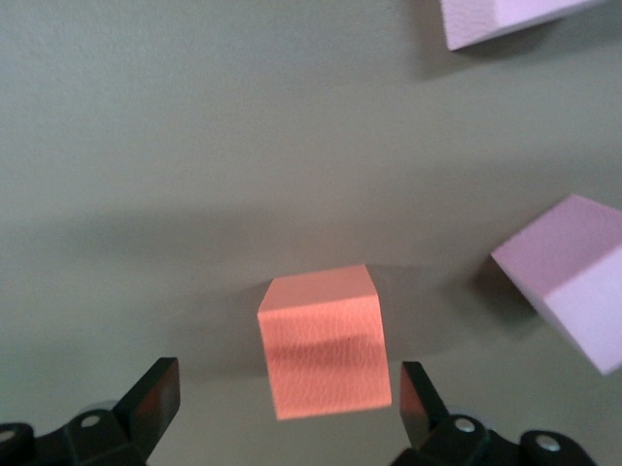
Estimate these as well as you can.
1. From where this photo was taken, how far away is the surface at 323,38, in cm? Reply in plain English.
Estimated at 20 centimeters.
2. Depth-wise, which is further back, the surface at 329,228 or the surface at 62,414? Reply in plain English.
I think the surface at 62,414.
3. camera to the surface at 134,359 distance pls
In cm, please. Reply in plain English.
Approximately 26 centimeters.
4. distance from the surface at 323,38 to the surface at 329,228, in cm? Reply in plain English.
It comes to 10 centimeters.
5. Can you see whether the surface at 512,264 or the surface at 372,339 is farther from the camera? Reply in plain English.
My answer is the surface at 512,264.
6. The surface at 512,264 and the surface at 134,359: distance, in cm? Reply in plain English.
Roughly 25 centimeters in a straight line.
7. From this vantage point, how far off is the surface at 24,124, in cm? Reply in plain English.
I'd estimate 21 centimeters.
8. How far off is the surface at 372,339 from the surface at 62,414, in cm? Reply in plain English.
About 25 centimeters, straight-line.
